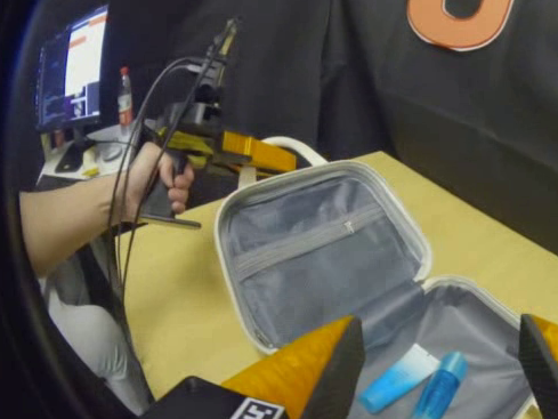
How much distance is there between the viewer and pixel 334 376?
4.45 inches

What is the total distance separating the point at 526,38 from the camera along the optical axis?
496mm

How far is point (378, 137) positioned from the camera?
1.028 metres

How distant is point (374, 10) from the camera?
868mm

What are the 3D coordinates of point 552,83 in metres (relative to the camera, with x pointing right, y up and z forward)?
(0.471, 0.261, 0.470)

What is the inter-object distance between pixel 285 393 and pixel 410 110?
35.22 inches

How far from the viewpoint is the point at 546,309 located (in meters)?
0.443

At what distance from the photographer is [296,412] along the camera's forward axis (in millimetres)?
90

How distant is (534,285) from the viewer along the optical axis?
1.614 ft

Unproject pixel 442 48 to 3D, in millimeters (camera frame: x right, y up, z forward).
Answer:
(349, 428, 698)

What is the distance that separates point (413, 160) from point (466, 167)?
18.2 cm

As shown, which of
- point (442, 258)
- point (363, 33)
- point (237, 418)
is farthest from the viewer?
point (363, 33)

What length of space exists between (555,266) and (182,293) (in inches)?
26.57

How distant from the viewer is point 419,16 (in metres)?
0.739

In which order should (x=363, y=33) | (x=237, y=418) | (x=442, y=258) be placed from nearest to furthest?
1. (x=237, y=418)
2. (x=442, y=258)
3. (x=363, y=33)

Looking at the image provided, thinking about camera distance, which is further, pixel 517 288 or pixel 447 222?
pixel 447 222

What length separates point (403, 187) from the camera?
0.804 m

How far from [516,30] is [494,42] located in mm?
60

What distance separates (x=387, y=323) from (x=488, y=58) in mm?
618

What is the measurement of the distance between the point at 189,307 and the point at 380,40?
87.8 centimetres

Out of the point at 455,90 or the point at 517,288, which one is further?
the point at 455,90

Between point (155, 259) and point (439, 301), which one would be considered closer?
point (439, 301)

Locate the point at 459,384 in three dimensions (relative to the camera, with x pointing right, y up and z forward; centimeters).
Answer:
(17.8, -23.6, 33.5)
